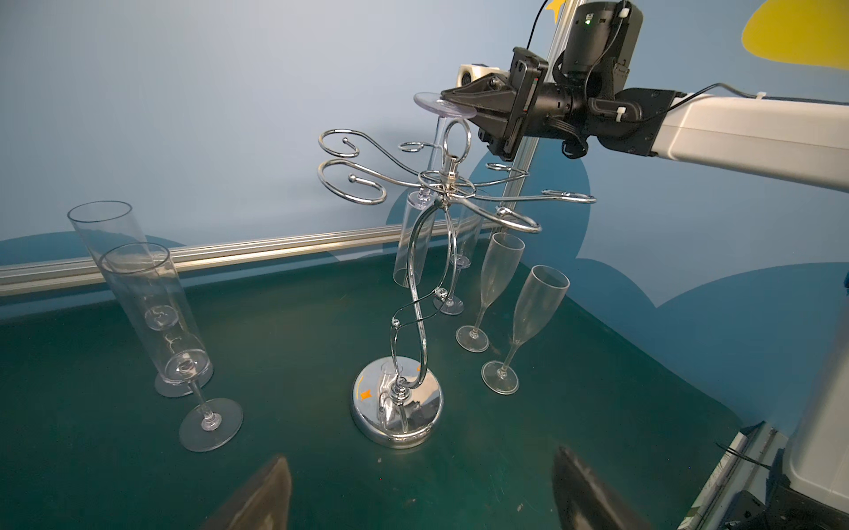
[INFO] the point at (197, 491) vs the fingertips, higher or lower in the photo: lower
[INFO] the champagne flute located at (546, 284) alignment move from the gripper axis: right 17.5cm, then down 7.7cm
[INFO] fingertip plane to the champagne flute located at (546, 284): 29.4cm
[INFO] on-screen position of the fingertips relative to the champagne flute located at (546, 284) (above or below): below
